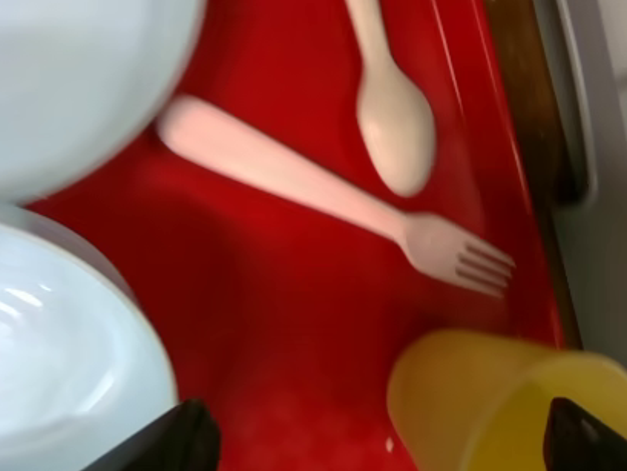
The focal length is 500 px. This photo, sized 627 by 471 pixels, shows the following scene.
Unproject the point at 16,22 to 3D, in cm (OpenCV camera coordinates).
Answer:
(-9.8, -7.1, 18.2)

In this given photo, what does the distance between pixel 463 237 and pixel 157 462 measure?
17.3 cm

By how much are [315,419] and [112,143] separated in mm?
134

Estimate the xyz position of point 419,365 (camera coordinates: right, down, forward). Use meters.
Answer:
(0.043, 0.053, 0.198)

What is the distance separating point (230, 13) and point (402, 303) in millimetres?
137

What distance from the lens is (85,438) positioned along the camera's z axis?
194 millimetres

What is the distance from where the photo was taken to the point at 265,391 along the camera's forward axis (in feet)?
0.683

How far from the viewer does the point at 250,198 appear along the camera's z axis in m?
0.203

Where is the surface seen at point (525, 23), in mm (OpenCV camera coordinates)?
(101, -101, 227)

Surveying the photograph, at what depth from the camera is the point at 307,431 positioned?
0.213 m

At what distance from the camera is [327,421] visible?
0.215 metres

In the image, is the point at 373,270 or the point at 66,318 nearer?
the point at 66,318

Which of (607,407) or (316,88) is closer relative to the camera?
(607,407)

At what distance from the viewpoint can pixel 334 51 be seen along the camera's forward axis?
8.18 inches

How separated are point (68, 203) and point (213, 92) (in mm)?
66

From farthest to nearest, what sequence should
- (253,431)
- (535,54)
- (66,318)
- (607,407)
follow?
(535,54), (253,431), (66,318), (607,407)

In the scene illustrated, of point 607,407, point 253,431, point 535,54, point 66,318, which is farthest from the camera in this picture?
point 535,54

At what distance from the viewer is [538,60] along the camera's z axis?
0.230 meters

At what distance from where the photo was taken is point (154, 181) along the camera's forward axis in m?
0.195

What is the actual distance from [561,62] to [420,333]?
0.460ft

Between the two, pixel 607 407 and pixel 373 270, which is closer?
pixel 607 407

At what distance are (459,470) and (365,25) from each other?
17.0cm

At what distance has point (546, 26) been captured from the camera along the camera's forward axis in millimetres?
221
